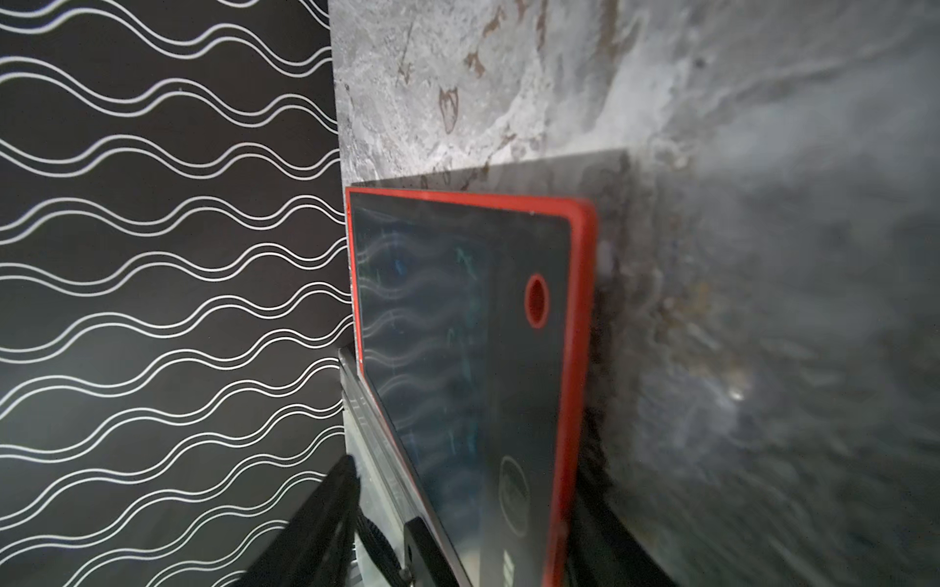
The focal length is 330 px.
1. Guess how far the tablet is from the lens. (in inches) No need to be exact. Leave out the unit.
4
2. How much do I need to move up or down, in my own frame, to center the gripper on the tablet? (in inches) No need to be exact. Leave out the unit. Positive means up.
2
